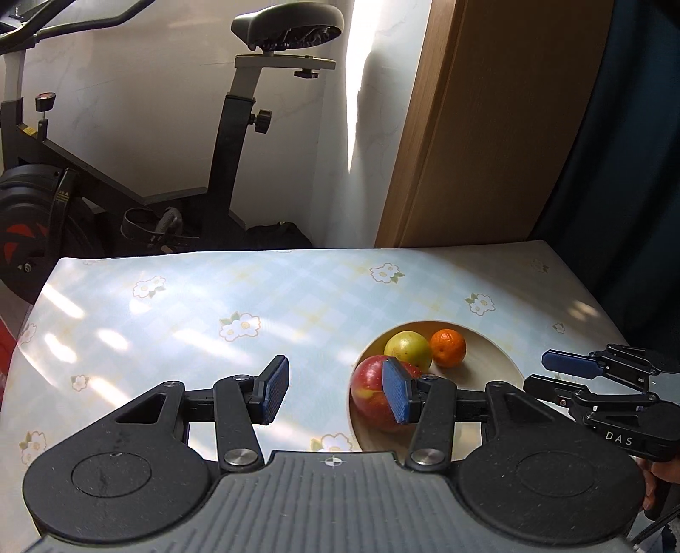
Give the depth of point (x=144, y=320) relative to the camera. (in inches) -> around 12.6 inches
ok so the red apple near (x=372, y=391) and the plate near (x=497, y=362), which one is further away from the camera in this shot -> the plate
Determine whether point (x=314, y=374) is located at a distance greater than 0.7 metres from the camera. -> no
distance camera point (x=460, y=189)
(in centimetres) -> around 44.4 centimetres
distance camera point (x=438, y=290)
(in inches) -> around 16.3 inches
